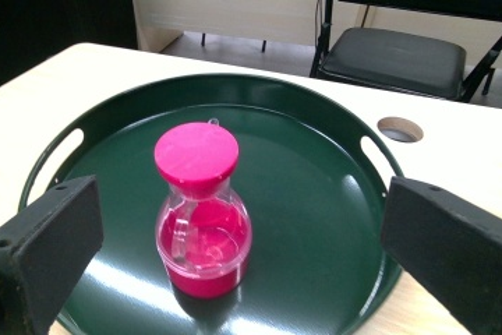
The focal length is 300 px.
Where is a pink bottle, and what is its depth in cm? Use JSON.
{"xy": [202, 210], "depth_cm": 16.2}
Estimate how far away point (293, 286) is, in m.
0.22
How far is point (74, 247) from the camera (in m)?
0.08
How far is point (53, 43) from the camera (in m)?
1.09
